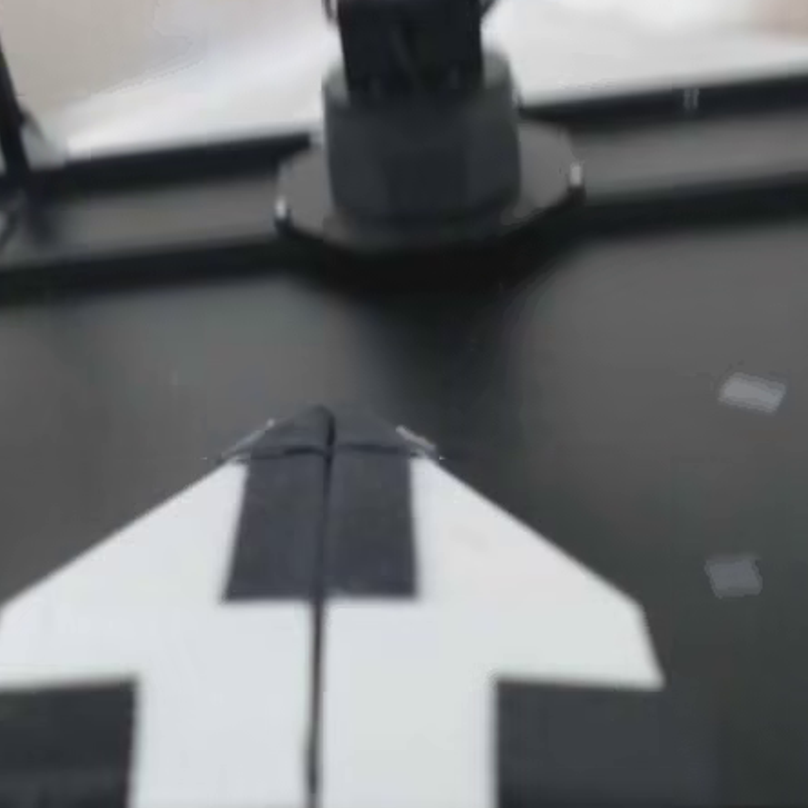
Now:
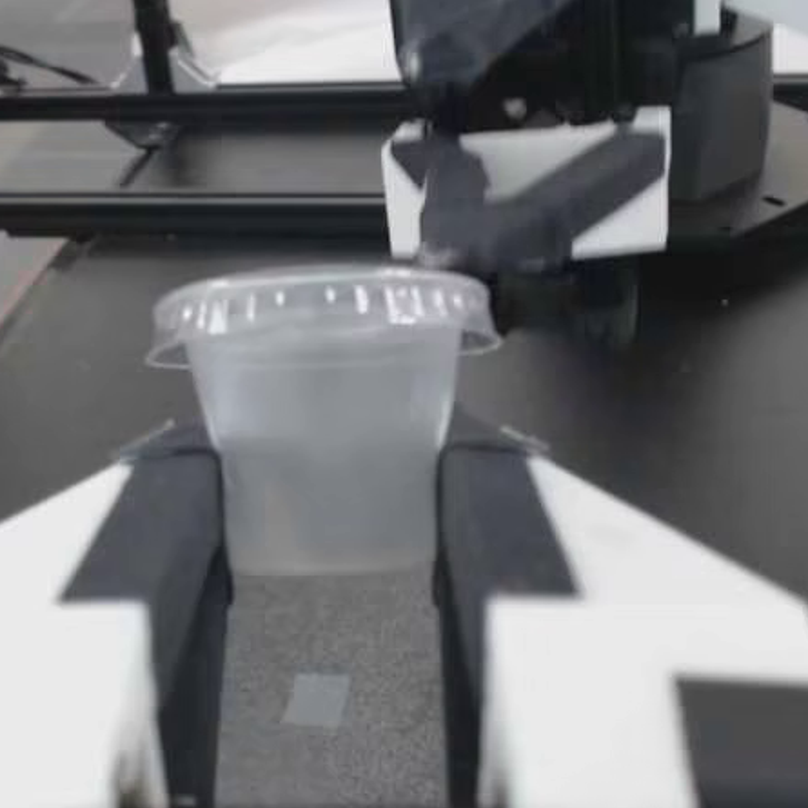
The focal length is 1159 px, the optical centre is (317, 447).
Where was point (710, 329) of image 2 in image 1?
[492, 310]
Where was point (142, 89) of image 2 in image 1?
[1, 169]
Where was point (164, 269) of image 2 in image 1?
[46, 318]
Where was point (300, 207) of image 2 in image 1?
[154, 253]
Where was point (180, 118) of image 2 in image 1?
[38, 189]
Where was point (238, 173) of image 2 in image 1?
[97, 229]
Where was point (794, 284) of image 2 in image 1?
[554, 267]
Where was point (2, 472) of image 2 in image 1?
out of view
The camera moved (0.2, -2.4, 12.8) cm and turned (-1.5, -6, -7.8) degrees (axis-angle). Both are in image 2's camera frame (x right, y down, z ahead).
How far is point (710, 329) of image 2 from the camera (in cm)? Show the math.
Match in image 1: (492, 310)
Lens distortion: small
With the camera's turn undone = (492, 310) rotated by (1.5, 6, 7.8) degrees = (639, 310)
Shift in x = 639 - 710 = -71 px
Pixels from centre = 639 - 317 = 322 px
Depth = (focal length * move right - pixels from centre * move ahead) / shift = (1159 * 0.2 - 322 * 12.8) / (-71) = (231.8 - 4121.6) / (-71) = -3889.8 / (-71) = 54.8 cm
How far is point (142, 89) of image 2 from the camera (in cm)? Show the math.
Match in image 1: (1, 169)
Lens distortion: small
With the camera's turn undone = (1, 169) rotated by (1.5, 6, 7.8) degrees = (168, 111)
Shift in x = 168 - 142 = 26 px
Pixels from centre = 168 - 317 = -149 px
Depth = (focal length * move right - pixels from centre * move ahead) / shift = (1159 * 0.2 - (-149) * 12.8) / 26 = (231.8 - (-1907.2)) / 26 = 2139 / 26 = 82.3 cm
